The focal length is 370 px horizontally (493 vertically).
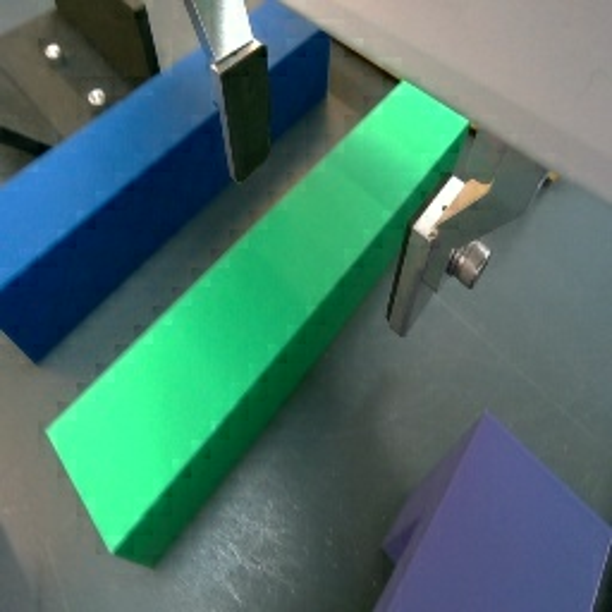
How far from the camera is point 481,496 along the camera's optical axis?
80 millimetres

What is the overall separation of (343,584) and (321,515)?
0.019 metres

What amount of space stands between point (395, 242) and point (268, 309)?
7.3 centimetres

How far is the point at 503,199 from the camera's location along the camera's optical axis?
9.3cm

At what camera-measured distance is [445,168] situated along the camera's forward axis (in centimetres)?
18.1

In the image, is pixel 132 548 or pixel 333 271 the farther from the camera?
pixel 333 271

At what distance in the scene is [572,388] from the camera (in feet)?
0.538

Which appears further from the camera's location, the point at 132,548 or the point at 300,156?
the point at 300,156

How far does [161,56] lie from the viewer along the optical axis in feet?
0.843

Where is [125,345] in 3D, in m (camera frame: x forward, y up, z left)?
(0.166, -0.013, 0.078)

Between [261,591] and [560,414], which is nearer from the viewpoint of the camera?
[261,591]

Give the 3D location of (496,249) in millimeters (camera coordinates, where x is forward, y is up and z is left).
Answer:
(194, 22, -103)

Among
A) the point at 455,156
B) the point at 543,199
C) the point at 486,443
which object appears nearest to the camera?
the point at 486,443

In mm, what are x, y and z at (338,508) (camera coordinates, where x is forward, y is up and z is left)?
(142, -58, -15)

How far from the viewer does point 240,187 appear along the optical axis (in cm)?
20.7

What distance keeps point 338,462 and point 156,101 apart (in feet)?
0.490

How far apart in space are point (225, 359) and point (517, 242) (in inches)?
6.39

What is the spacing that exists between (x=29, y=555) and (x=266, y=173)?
0.166 metres

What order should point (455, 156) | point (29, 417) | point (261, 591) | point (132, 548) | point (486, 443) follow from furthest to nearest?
point (455, 156) > point (29, 417) > point (261, 591) > point (132, 548) > point (486, 443)

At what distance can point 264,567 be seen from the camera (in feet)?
0.436

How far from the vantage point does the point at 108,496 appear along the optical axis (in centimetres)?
10.7

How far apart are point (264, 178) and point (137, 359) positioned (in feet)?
0.377

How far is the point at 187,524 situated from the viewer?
13.8 centimetres
